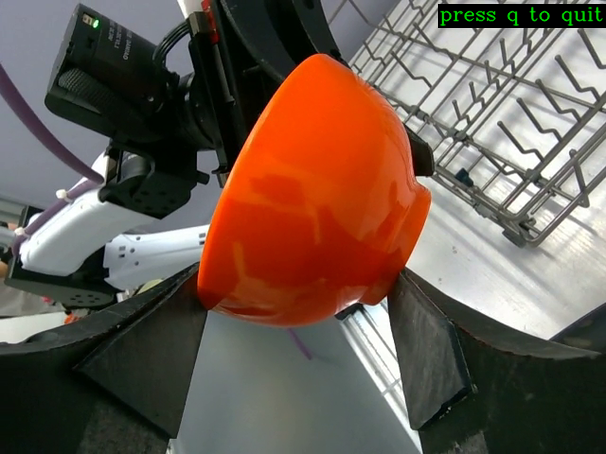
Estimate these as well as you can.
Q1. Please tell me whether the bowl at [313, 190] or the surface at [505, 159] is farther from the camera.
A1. the surface at [505, 159]

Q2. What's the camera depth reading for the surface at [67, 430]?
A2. 0.066 metres

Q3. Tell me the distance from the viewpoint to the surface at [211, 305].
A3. 0.125 metres

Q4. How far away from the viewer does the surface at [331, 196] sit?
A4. 0.107 metres

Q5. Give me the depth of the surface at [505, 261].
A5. 0.420 metres

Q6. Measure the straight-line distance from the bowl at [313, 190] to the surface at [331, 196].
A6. 0.006 metres

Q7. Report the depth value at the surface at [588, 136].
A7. 0.402 metres

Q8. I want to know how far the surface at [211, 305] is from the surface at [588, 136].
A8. 0.454 metres

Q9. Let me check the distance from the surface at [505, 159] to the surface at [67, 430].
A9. 0.483 metres

